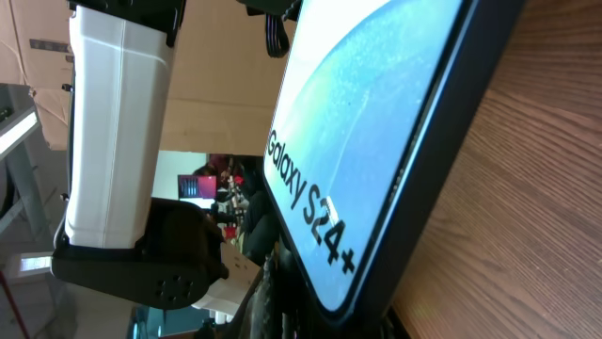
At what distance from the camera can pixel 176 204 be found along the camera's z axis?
0.316 m

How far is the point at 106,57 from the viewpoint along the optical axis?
0.606ft

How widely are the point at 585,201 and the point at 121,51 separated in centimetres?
36.4

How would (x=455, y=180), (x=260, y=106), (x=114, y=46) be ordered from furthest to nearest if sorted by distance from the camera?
1. (x=260, y=106)
2. (x=455, y=180)
3. (x=114, y=46)

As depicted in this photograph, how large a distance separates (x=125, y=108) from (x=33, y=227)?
4.585m

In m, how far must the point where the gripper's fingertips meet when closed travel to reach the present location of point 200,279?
0.211

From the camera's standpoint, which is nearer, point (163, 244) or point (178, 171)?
point (163, 244)

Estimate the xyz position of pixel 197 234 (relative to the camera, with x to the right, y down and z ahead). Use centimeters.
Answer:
(-10.0, 6.5, 30.0)

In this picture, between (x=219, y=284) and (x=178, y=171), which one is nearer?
(x=219, y=284)

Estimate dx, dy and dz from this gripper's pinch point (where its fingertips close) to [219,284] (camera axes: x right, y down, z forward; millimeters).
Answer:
(-78, 81, 207)

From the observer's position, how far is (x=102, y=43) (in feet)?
0.592

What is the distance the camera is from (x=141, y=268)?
0.254 metres

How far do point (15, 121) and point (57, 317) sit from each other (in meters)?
2.405

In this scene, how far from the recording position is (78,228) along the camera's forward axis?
0.235 m

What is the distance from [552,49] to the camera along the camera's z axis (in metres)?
0.276

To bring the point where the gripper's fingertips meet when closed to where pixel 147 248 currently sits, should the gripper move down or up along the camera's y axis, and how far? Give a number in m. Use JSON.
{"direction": "down", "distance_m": 0.034}

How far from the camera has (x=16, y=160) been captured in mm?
3253

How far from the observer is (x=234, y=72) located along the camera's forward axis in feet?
2.561

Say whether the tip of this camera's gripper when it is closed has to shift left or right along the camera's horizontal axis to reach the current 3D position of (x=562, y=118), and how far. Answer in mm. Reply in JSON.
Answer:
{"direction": "right", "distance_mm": 233}

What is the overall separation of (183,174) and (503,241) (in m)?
3.716

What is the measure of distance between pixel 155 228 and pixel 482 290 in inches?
13.89

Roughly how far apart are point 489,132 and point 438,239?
0.152 m

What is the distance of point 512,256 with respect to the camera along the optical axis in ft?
1.007

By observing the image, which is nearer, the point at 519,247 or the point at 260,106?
the point at 519,247

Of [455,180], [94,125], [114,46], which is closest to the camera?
[114,46]

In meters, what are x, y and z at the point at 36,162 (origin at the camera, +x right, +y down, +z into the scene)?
(-3.018, -0.067, 3.480)

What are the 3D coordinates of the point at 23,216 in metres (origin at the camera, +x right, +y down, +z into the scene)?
(-3.140, 0.546, 3.451)
